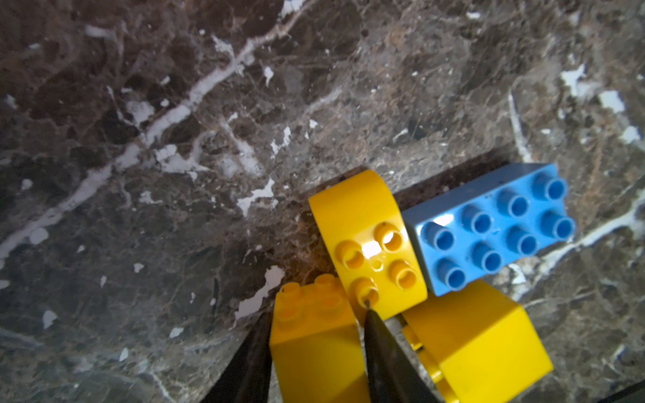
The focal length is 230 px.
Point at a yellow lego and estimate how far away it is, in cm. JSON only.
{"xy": [469, 332], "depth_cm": 8.9}
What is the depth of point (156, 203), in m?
0.100
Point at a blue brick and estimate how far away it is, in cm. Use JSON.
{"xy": [489, 223], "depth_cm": 8.9}
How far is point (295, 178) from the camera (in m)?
0.103
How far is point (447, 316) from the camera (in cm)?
9.8
